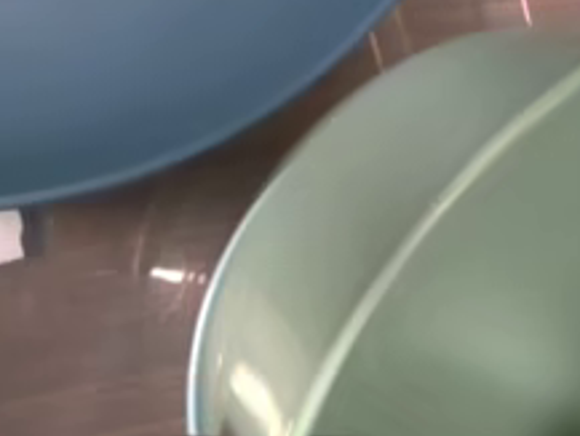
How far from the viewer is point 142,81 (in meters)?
0.17

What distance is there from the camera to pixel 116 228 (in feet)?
0.70

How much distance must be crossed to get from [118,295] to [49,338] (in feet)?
0.06

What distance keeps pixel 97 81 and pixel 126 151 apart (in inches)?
1.27

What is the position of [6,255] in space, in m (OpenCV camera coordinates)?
(-0.068, 0.009, 0.207)

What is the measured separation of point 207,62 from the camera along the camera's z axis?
170 millimetres

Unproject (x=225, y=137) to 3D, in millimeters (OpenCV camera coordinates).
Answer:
(-11, -13, 142)

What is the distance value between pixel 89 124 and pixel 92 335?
0.07 meters

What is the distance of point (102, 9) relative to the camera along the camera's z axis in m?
0.18

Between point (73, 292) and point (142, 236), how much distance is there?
0.02m

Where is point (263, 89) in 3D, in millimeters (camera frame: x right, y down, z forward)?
(-5, -22, 150)

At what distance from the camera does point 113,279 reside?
21.4 centimetres

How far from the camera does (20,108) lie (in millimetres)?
170

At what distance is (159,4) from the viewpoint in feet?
0.60

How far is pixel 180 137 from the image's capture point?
0.15m

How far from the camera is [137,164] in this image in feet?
0.46
